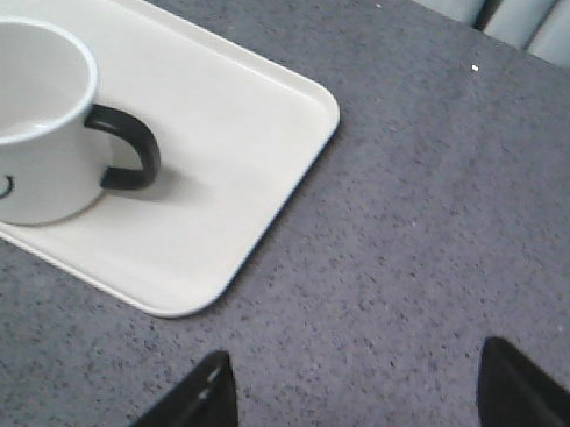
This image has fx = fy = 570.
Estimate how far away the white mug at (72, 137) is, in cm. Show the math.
Actual size ≈ 10.7 cm
Edges: (72, 34), (72, 214)
Size in the image = 214 - 34 = 180 px
Distance from the camera = focal length × actual size / size in the image = 570 × 10.7 / 180 = 33.9 cm
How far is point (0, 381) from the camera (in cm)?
30.9
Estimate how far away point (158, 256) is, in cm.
36.1
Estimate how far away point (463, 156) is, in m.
0.451
